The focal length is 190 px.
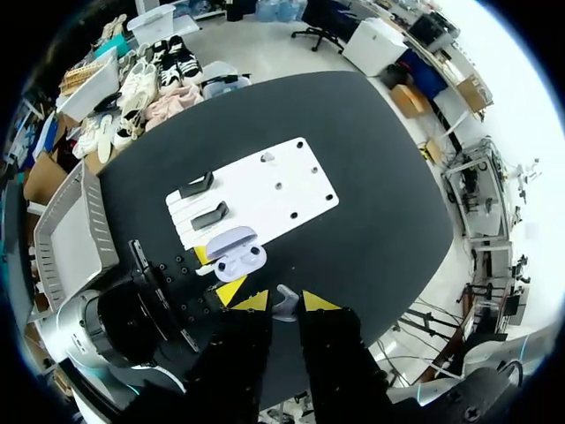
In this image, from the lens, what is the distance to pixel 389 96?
155.9 centimetres

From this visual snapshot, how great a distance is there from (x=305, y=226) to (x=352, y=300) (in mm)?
191

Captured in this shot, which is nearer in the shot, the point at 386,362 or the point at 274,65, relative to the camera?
the point at 386,362

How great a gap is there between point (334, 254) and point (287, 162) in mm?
202

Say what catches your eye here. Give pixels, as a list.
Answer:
- pale earbud (282, 307)

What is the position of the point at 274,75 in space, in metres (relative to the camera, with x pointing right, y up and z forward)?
(-0.109, 1.291, 1.271)

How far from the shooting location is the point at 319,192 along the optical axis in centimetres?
35.2

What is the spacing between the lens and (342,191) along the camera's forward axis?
371mm

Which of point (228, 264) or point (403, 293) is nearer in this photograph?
point (228, 264)

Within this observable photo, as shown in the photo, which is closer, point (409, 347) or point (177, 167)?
point (177, 167)

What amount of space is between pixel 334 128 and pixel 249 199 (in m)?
0.261

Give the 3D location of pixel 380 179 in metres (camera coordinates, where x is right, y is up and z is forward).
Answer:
(0.224, 0.101, 0.399)

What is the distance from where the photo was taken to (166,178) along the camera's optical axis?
303 mm

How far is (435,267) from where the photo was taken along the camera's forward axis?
42.3cm

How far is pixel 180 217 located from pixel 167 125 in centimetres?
22.2

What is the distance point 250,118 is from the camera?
1.152 ft

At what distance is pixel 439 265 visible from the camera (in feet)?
1.405

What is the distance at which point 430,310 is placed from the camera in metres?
1.330
